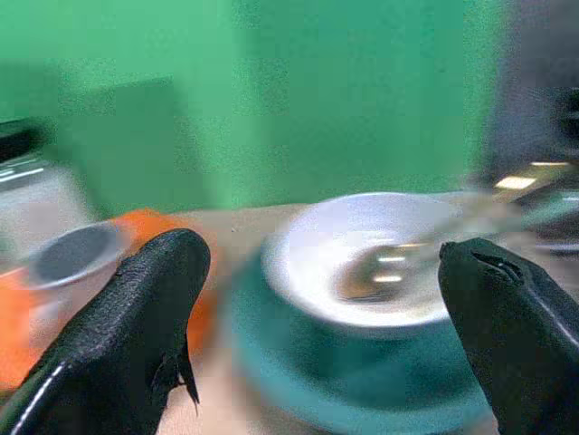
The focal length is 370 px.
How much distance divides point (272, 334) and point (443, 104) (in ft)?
0.95

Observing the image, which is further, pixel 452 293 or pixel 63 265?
pixel 63 265

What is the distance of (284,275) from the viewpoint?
0.860 feet

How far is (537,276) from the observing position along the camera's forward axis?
7.1cm

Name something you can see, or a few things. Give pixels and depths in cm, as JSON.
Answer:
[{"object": "metal spoon", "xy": [389, 266], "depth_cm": 29.6}]

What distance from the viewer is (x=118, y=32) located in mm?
387

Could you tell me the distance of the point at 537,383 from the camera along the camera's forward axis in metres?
0.06

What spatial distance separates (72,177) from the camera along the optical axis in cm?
46.5

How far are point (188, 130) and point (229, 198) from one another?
0.10m

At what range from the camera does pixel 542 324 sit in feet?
0.21

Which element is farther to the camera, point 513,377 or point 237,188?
point 237,188

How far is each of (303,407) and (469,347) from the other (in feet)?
0.51

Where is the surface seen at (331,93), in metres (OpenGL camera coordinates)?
(0.041, 0.132, -0.395)

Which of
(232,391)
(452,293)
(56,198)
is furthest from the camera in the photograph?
(56,198)

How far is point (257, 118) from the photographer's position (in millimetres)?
418

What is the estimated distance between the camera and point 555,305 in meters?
0.06

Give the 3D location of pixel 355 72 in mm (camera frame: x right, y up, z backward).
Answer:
(64, 149, -381)

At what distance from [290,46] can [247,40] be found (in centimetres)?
4.5
